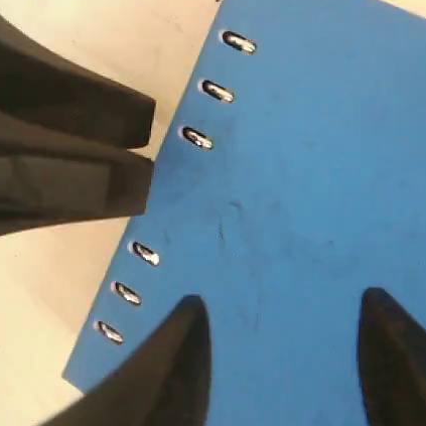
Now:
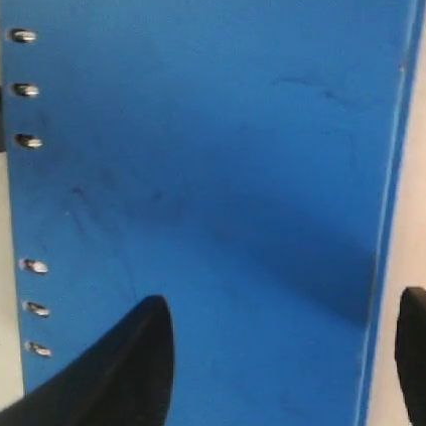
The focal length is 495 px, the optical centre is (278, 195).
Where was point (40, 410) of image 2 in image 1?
on the gripper
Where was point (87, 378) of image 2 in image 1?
on the gripper
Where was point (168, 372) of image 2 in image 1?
on the gripper
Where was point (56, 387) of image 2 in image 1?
on the gripper
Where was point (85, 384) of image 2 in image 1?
on the gripper
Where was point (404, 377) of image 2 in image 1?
on the gripper
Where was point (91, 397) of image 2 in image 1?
on the gripper
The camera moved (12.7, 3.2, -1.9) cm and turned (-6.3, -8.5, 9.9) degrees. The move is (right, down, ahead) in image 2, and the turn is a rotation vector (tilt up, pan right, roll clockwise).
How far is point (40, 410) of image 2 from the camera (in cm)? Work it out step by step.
Same point in image 1: it moves with the camera, so can't triangulate
Depth by eye ~ 7.2 cm
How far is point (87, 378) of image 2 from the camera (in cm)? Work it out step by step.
Same point in image 1: it moves with the camera, so can't triangulate
Depth by eye ~ 8.1 cm
